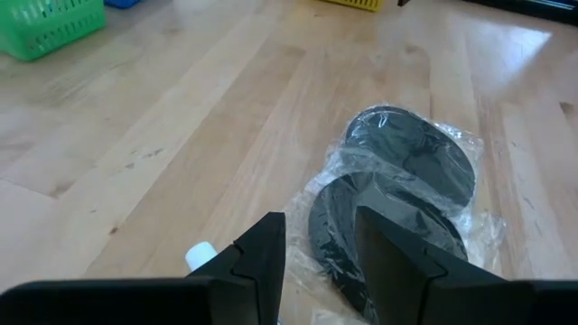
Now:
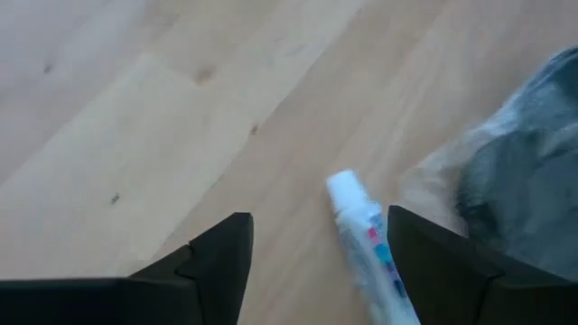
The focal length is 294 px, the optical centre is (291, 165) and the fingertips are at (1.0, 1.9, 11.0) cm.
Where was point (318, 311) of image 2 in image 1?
out of view
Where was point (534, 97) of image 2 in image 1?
[352, 147]
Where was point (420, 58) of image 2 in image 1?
[264, 140]
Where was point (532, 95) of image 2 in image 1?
[350, 145]
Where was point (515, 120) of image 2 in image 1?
[340, 166]
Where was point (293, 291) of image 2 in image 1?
out of view
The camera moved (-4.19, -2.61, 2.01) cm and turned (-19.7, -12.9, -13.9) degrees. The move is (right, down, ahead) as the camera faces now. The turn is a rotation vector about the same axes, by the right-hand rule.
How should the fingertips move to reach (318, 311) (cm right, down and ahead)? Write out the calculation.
Match in image 1: out of view, so can't triangulate
Depth by eye ≈ 14.6 cm
Right of the camera = (x - centre x) · depth / focal length = (318 - 291) · 14.6 / 294 = 1.3 cm
Down from the camera = (y - centre y) · depth / focal length = (311 - 165) · 14.6 / 294 = 7.3 cm
From the fingertips = (right, down, depth) - fingertips = (1.3, 7.3, 14.6) - (1.0, 1.9, 11.0) = (0.3, 5.4, 3.6) cm
Between the fingers? no
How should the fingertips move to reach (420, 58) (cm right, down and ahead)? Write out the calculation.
Match in image 1: (264, 140)
Lens distortion: small
With the camera's turn undone = (264, 140) rotated by (19.7, 12.9, 13.9) degrees = (352, 33)
Shift in x = 352 - 420 = -68 px
Pixels from centre = 352 - 291 = 61 px
Depth = (focal length · move right - pixels from centre · move ahead) / shift = (294 · (-4.19) - 61 · 2.01) / (-68) = (-1231.86 - 122.61) / (-68) = -1354.47 / (-68) = 19.9 cm
Right of the camera ≈ 8.8 cm
Down from the camera ≈ -7.4 cm
From the fingertips = (right, down, depth) - fingertips = (8.8, -7.4, 19.9) - (1.0, 1.9, 11.0) = (7.8, -9.3, 8.9) cm
Between the fingers? no
